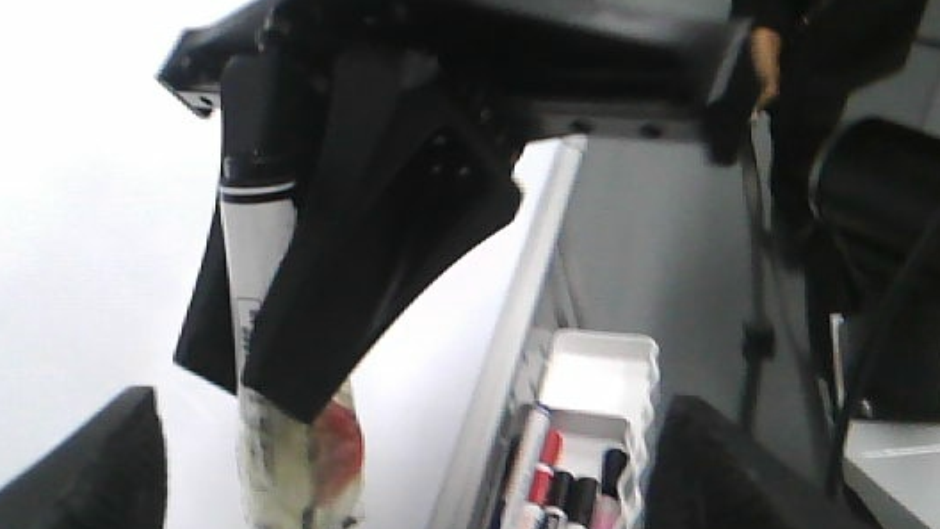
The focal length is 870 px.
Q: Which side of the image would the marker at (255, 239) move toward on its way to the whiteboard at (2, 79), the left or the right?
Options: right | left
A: left
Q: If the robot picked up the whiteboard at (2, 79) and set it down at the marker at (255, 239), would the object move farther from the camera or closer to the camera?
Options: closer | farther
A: closer
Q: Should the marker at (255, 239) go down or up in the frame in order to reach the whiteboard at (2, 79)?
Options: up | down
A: up
